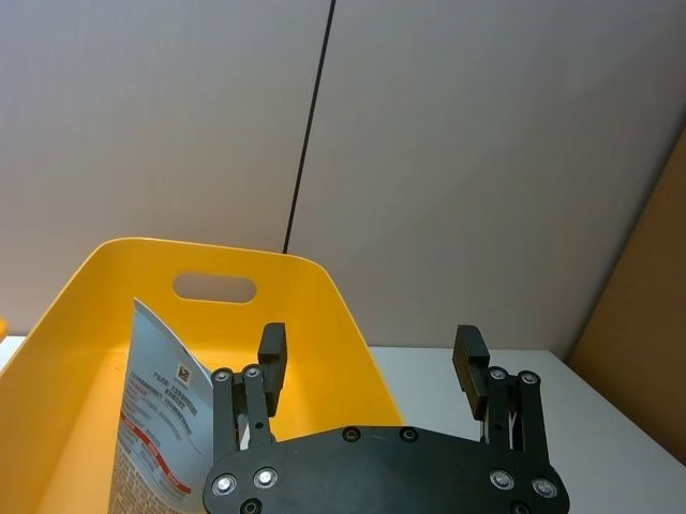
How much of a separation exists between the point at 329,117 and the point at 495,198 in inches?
8.27

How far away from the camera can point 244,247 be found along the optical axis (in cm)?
42.5

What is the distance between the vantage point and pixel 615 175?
49.4 centimetres

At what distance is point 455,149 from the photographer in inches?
17.02

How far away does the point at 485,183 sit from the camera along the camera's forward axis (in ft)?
1.50

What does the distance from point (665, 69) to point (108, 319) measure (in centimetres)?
60.7

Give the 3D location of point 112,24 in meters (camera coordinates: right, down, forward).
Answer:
(-0.176, -0.177, 0.316)

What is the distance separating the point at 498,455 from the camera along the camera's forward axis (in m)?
0.11

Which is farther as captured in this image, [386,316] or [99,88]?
[386,316]

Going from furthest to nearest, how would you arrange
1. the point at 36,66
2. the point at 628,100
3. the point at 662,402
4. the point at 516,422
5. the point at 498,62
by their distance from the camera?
the point at 662,402
the point at 628,100
the point at 498,62
the point at 36,66
the point at 516,422

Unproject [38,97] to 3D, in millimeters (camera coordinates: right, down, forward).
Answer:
(-238, -124, 324)

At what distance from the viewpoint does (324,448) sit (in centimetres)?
11.7

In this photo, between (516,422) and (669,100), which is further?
(669,100)

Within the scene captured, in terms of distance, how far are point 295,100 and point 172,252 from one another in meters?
0.17

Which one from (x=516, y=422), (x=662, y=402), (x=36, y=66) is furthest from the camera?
(x=662, y=402)

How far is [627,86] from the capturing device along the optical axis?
0.45 meters

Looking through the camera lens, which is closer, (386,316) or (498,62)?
(498,62)

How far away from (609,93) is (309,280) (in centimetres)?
37.4

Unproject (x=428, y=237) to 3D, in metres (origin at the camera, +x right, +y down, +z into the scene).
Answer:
(0.093, -0.022, 0.473)

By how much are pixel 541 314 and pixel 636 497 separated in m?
0.24

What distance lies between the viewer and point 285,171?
40.1 cm

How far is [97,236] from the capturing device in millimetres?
383

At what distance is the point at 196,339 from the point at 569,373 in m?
0.44
